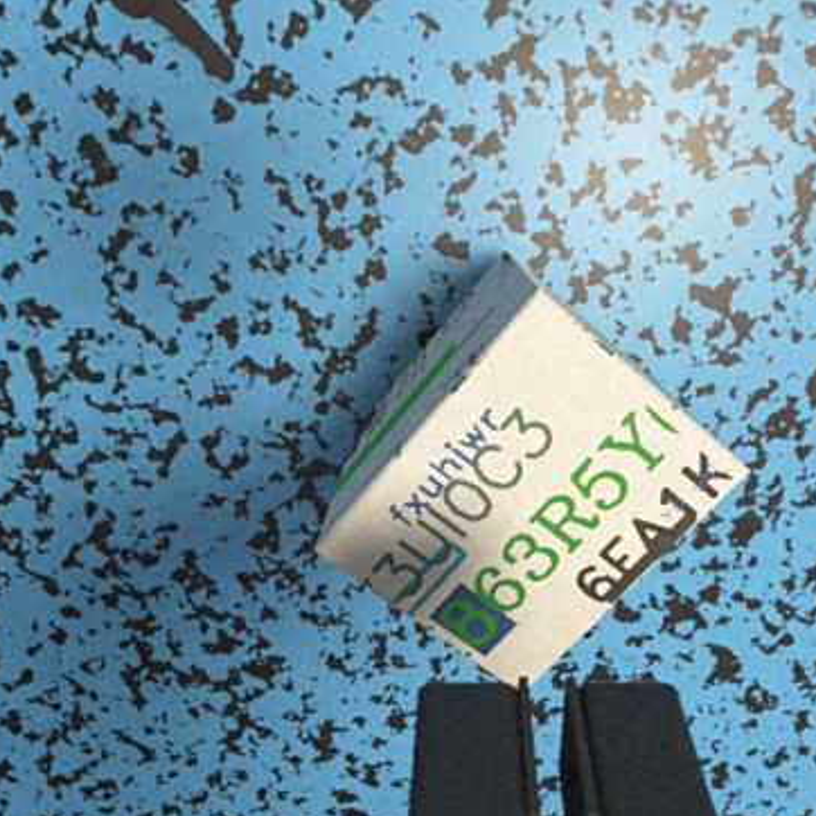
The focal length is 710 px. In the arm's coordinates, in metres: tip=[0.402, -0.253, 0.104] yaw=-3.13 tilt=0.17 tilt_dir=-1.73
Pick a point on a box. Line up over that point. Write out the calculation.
Box: at (519, 479)
Going straight down, the gripper lands at: (507, 520)
Gap right in the picture ≈ 0.002 m
Gap up in the picture ≈ 0.010 m
Picture right, in the arm's axes = (cos(yaw), sin(yaw)) = (cos(-3.13), sin(-3.13)) = (-1.000, -0.012)
Picture up, in the arm's axes = (-sin(yaw), cos(yaw)) = (0.012, -1.000)
Move = gap right × picture right + gap up × picture up = 0.002 × (-1.000, -0.012) + 0.010 × (0.012, -1.000) = (-0.002, -0.010) m
New position = tip + move = (0.402, -0.253) + (-0.002, -0.010) = (0.400, -0.263) m
Length of the move = √((-0.002)² + (-0.010)²) = 0.010 m
Lined up already (within 0.02 m)? 0.010 < 0.02, so yes
